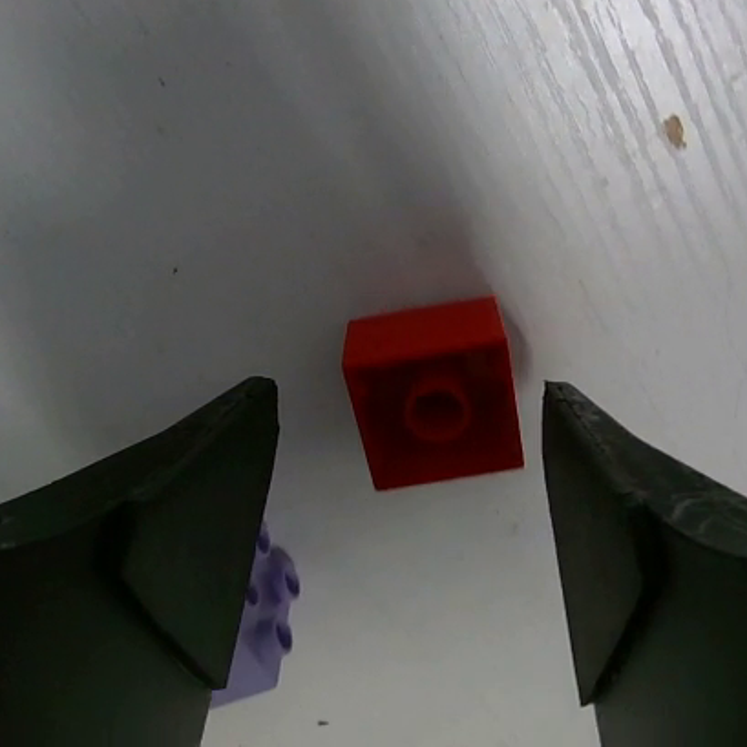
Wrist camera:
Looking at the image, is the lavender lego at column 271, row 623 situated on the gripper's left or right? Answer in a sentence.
To grasp the lavender lego at column 271, row 623, the jaws have to slide left.
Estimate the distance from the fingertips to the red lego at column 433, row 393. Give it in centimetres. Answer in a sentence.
Measured at the fingertips, my distance to the red lego at column 433, row 393 is 0.9 centimetres.
